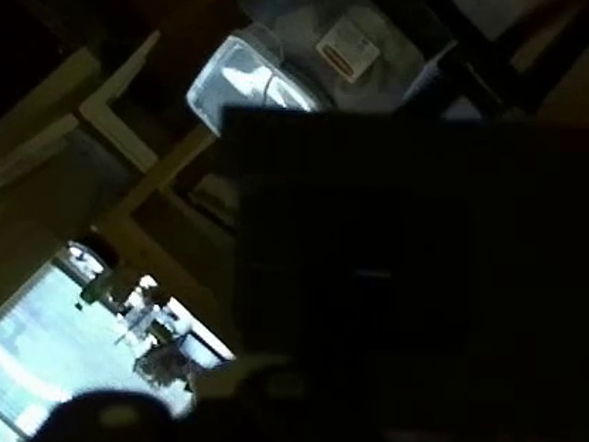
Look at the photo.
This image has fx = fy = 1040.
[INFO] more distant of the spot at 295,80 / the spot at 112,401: The spot at 295,80.
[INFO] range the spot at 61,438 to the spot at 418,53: 1.90m.
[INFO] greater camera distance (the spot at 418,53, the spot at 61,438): The spot at 418,53.
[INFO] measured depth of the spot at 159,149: 3.82m.
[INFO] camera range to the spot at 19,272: 4.02m.
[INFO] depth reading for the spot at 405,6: 1.90m.
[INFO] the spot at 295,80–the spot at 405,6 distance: 0.26m.
